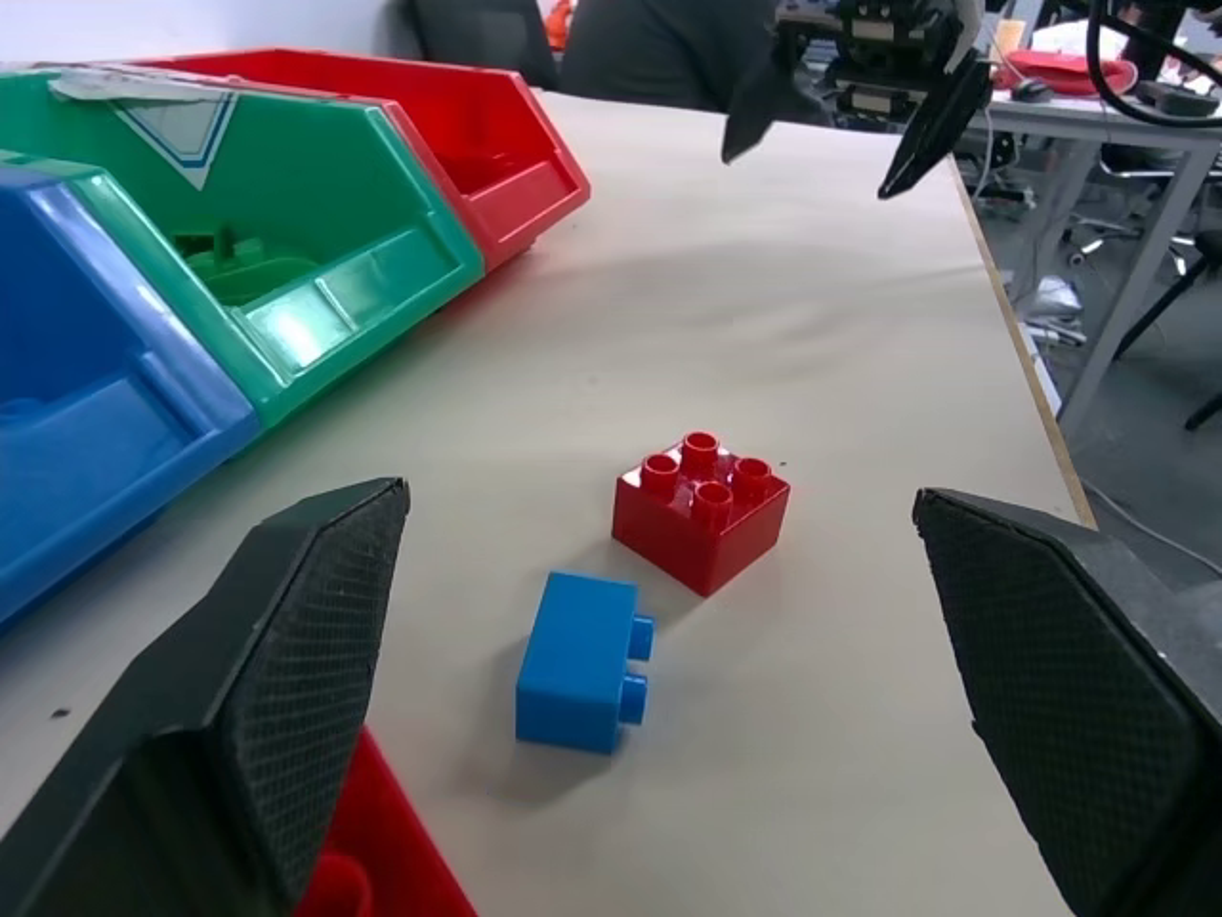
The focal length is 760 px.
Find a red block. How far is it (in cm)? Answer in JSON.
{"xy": [697, 507], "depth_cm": 17.5}
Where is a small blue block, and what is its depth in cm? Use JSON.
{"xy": [579, 688], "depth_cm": 13.7}
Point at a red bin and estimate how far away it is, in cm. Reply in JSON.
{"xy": [478, 128], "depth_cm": 37.0}
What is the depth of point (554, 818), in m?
0.130
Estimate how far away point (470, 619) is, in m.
0.167
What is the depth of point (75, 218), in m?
0.161
